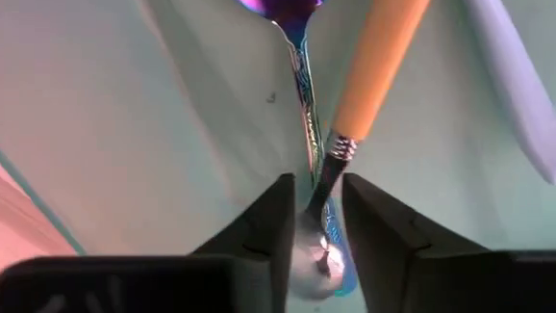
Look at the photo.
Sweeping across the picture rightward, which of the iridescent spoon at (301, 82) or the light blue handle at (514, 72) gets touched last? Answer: the light blue handle
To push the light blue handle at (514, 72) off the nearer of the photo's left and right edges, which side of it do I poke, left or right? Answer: left
